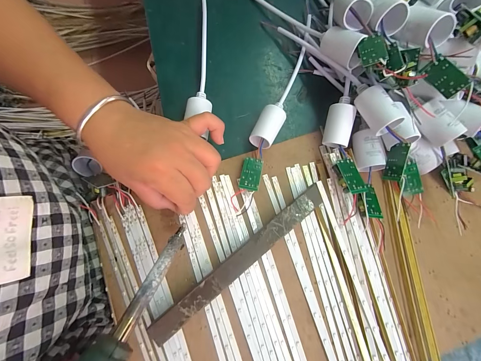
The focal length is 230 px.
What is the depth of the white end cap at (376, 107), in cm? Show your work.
Endpoints: (366, 88), (393, 128)
True size ≈ 4.7 cm
Size in pixels = √((393 - 366)² + (128 - 88)²) = 48 px
Depth = focal length × true size / size in pixels = 230 × 4.7 / 48 = 22.5 cm
